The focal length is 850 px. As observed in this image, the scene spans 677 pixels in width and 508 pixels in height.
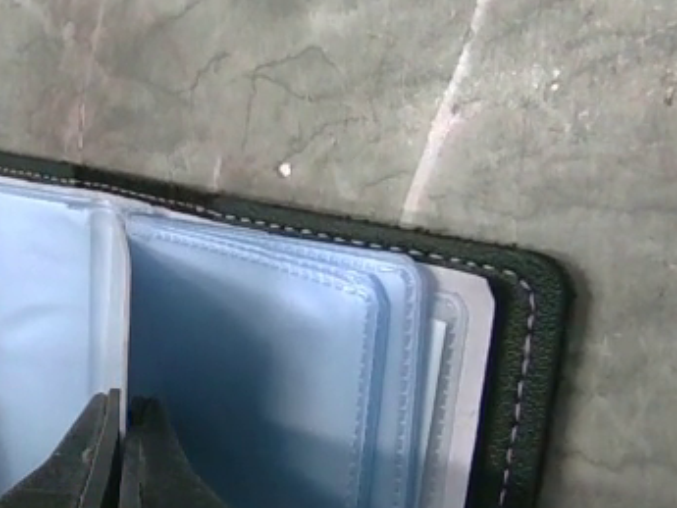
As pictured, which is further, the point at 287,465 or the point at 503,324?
the point at 287,465

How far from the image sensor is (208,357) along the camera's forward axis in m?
0.144

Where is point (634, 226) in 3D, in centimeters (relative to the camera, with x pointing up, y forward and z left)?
(0.3, 10.7, -3.3)

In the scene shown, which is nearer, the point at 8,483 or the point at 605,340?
the point at 605,340

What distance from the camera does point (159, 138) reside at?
156mm

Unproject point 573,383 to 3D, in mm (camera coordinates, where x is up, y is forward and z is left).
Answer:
(-16, 112, -28)

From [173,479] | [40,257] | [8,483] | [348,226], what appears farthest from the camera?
[8,483]

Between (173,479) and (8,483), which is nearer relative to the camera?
(173,479)

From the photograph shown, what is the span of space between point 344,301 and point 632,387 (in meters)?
0.038

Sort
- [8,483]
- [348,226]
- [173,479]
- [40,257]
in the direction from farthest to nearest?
[8,483] > [40,257] > [348,226] > [173,479]

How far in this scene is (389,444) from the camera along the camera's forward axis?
0.124 meters

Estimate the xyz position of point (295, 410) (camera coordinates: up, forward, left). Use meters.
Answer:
(-0.025, 0.133, 0.007)

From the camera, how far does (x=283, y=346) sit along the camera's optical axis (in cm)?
13.3

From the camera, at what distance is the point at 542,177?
113 millimetres

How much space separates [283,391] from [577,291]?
0.154 feet

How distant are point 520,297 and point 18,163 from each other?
121 millimetres

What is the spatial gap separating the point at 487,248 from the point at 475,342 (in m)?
0.012

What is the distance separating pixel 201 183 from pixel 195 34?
0.026 m

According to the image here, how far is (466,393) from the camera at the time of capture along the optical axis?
116 millimetres

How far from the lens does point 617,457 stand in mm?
110

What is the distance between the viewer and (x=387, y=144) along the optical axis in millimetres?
126

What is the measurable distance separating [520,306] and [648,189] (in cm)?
1.9

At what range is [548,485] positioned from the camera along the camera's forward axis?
116mm
